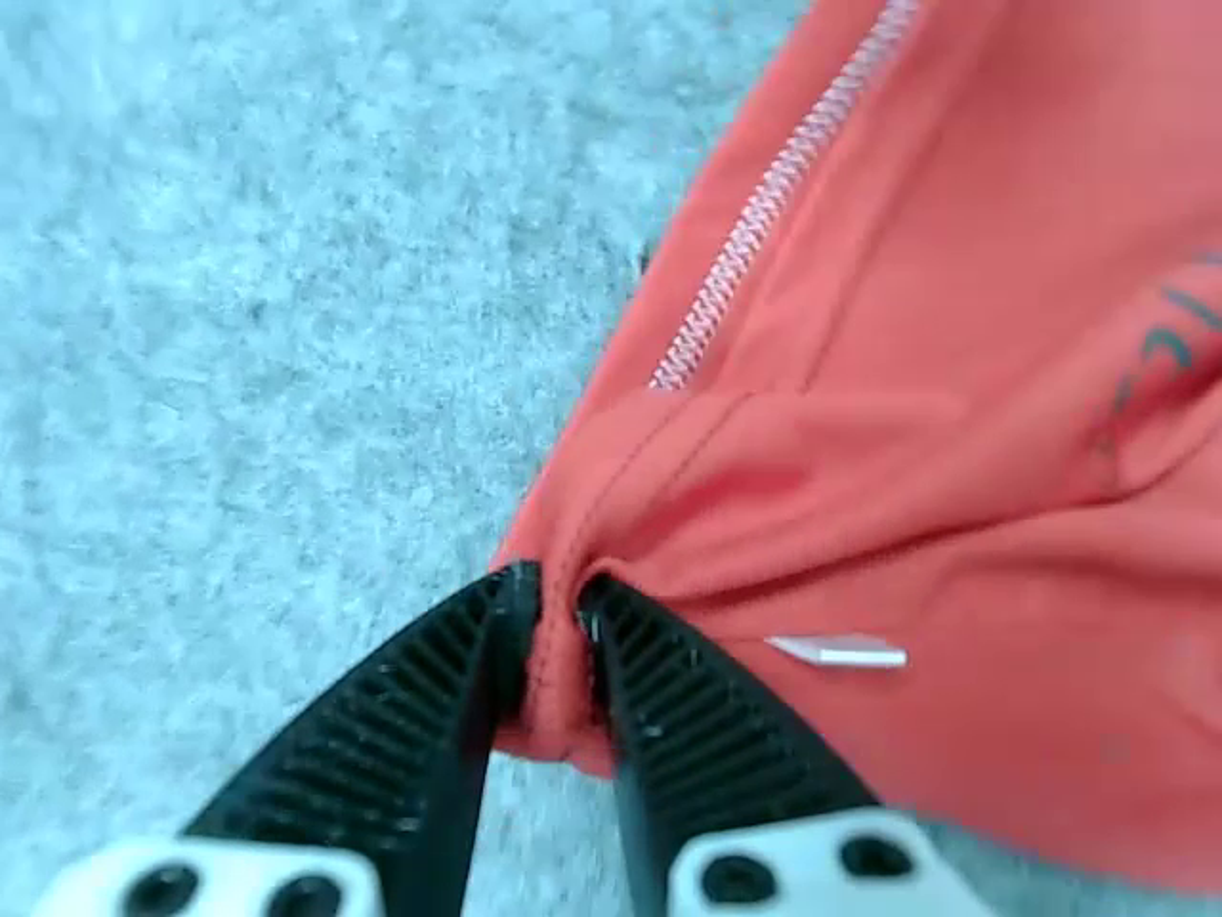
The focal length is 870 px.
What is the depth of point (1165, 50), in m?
0.154
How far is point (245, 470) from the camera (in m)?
0.165
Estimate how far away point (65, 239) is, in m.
0.164
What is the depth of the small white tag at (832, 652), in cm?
14.3
